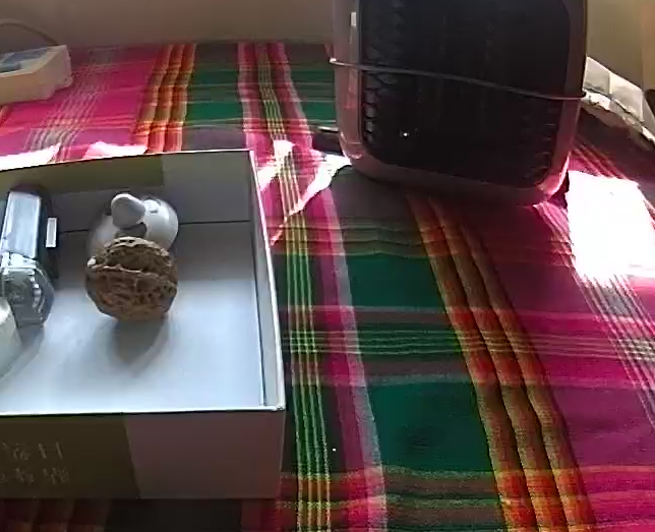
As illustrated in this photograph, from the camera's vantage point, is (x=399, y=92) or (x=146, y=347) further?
(x=399, y=92)

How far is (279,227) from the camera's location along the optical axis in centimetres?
27.7

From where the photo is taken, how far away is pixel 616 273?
28.0 centimetres

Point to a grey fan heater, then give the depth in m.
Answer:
(461, 59), 0.269 m

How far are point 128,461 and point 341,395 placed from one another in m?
0.07

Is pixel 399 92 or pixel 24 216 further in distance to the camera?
pixel 399 92

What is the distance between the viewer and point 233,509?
15.6cm

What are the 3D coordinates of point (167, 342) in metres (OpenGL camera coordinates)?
(-0.054, -0.026, -0.206)

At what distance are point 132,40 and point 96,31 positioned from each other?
0.114ft

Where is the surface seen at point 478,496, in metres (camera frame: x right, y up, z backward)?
(0.046, -0.062, -0.168)

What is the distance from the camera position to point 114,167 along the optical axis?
0.817 feet

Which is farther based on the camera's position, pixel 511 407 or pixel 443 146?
pixel 443 146

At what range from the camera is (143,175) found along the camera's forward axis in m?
0.25

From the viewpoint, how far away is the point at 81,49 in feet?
1.75

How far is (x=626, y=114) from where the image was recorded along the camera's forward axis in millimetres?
403

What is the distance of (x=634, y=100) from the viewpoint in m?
0.41

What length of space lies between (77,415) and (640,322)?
0.750 feet

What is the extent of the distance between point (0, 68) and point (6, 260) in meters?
0.30
